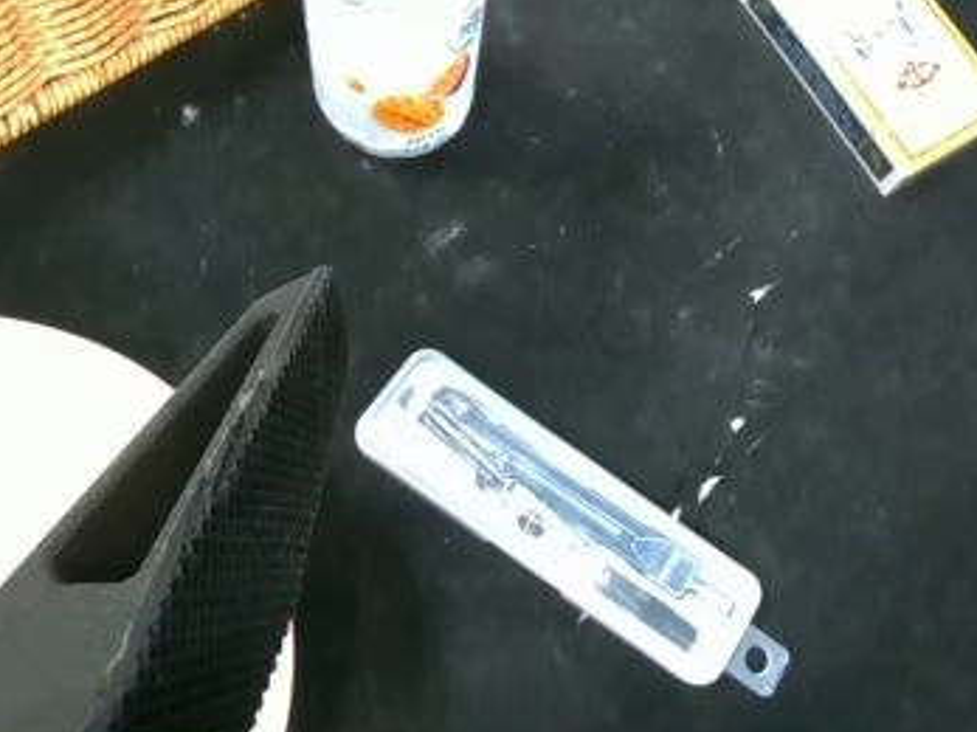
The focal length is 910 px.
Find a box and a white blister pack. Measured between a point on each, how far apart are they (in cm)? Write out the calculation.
Box: pixel (885, 63), depth ≈ 33.7 cm
White blister pack: pixel (446, 434), depth ≈ 26.3 cm
Gap across the image ≈ 19.7 cm
Depth gap = 33.7 - 26.3 = 7.4 cm
Total distance = sqrt(gap across the image^2 + depth gap^2) = sqrt(19.7^2 + 7.4^2) = 21.0 cm
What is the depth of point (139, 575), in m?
0.07
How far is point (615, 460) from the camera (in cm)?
28.2
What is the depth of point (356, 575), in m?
0.25
